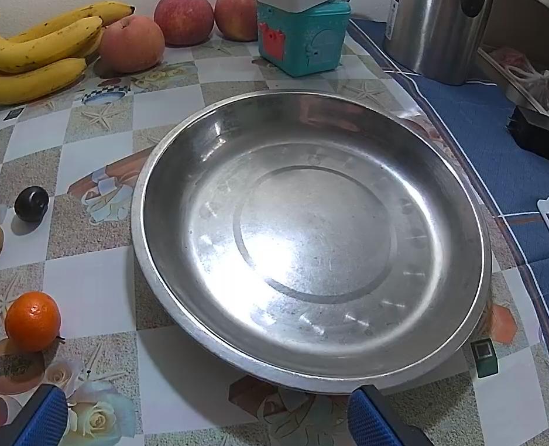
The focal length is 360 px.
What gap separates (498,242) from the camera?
0.844ft

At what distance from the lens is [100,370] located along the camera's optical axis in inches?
6.81

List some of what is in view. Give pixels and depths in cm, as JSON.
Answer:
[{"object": "steel dish", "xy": [465, 213], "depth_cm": 23.5}, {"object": "teal box", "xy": [299, 38], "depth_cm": 32.6}]

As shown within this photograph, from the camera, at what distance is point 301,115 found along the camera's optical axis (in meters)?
0.29

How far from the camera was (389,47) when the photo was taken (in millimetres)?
431

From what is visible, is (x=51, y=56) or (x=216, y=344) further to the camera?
(x=51, y=56)

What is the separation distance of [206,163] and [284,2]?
0.560ft

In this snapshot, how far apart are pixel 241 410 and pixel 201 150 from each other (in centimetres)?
18.2

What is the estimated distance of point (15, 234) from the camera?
225 mm

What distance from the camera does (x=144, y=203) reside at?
20.7 cm

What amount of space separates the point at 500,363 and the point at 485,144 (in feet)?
0.79

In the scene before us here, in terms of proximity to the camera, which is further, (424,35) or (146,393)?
(424,35)

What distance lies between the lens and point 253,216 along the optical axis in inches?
9.71

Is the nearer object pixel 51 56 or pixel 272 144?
pixel 272 144

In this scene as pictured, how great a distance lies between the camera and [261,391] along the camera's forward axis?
0.582 ft

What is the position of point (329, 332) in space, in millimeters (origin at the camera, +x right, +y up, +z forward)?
(33, -62, 201)

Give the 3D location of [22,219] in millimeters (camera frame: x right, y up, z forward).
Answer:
(-187, 10, 223)

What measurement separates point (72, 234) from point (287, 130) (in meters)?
0.19
